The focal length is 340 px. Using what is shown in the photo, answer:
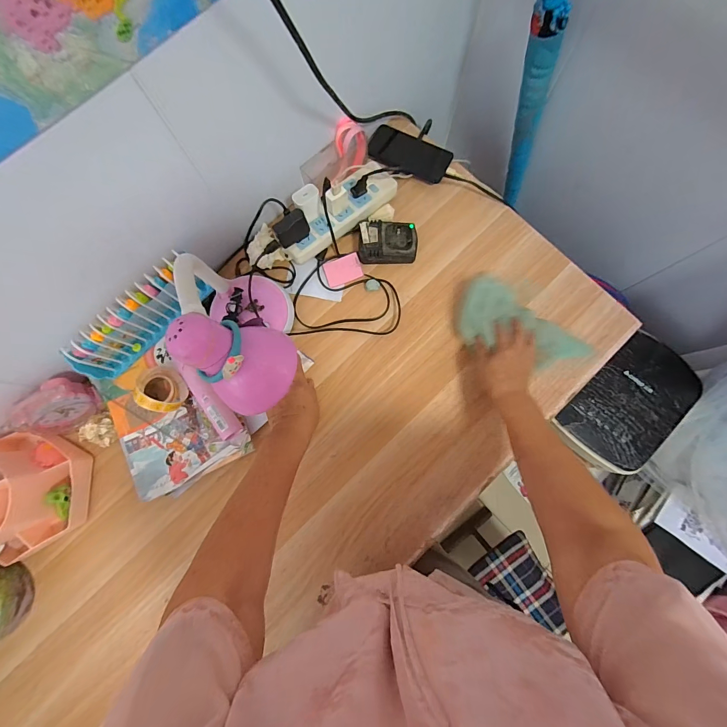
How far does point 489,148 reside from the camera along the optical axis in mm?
810

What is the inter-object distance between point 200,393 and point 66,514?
0.895 feet

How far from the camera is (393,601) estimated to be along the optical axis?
0.289 m

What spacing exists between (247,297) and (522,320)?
46.0 centimetres

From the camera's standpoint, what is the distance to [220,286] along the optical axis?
1.737ft

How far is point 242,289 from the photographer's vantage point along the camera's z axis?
0.565 metres

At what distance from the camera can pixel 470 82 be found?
752 millimetres

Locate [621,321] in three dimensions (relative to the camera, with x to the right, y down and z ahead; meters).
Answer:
(0.448, -0.072, 0.590)

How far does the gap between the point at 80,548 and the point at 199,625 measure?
0.446m

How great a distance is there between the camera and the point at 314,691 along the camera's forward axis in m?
0.240

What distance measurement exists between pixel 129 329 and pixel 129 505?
0.291 metres

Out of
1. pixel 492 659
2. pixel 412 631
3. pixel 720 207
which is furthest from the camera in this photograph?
pixel 720 207

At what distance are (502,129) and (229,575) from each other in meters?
0.965

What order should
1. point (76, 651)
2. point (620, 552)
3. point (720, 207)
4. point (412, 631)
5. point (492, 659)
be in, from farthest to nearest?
point (720, 207) > point (76, 651) > point (620, 552) > point (412, 631) > point (492, 659)

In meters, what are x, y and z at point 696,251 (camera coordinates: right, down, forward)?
(0.686, -0.230, 0.699)

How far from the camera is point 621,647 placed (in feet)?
0.727

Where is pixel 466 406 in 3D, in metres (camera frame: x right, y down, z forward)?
(0.174, 0.073, 0.574)

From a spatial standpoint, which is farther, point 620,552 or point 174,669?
point 620,552

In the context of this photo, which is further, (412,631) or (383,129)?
(383,129)

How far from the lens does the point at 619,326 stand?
59.0 centimetres

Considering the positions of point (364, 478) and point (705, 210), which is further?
point (705, 210)

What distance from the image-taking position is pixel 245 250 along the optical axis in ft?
2.031

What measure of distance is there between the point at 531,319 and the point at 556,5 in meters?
0.437
